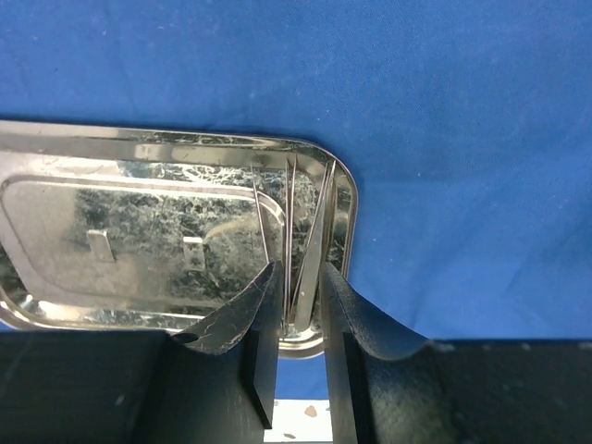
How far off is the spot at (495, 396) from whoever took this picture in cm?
3.0

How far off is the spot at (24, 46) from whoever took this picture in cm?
16.1

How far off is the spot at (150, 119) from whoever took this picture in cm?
17.6

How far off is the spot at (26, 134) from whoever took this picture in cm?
18.4

